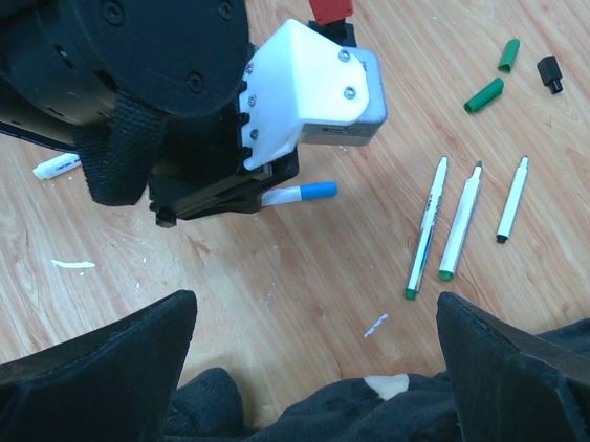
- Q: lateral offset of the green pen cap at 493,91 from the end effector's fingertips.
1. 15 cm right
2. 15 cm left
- 1.
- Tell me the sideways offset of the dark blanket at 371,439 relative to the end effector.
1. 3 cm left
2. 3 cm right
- 2.
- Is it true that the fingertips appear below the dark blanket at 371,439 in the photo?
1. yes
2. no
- 2.
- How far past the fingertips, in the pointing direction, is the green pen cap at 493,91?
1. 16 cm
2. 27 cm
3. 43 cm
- 2.
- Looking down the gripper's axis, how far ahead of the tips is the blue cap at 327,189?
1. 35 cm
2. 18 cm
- 2.
